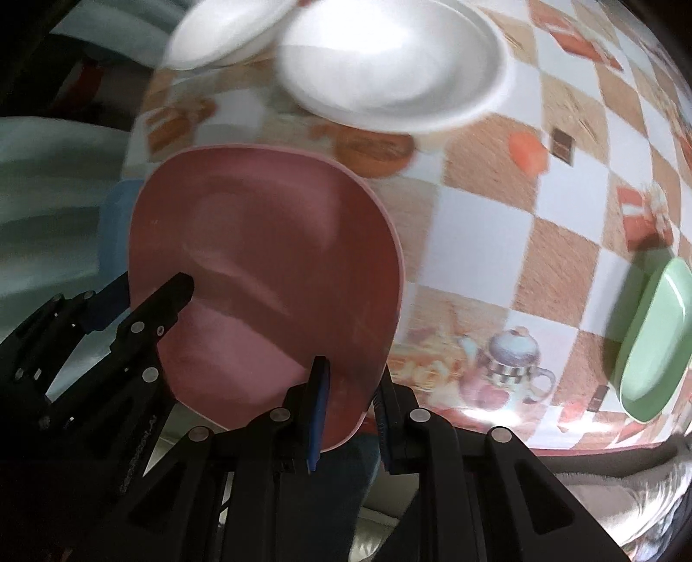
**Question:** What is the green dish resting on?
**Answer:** The patterned table cover

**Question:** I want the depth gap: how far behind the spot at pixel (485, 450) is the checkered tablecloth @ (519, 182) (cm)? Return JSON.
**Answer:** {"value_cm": 10.4}

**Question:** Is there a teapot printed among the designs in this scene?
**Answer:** Yes, a teapot is part of the printed pattern.

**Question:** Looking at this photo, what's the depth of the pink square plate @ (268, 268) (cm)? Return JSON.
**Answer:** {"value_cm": 13.2}

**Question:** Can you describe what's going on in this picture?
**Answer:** A black robotic gripper is at a pink, rounded-square dish above a table with a patterned checkered cover, with white dishes and a green dish also on the table.

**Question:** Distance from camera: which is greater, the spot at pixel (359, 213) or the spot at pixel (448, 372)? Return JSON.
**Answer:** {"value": "spot at pixel (448, 372)"}

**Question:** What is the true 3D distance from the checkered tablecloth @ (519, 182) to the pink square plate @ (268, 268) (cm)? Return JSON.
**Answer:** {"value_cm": 19.8}

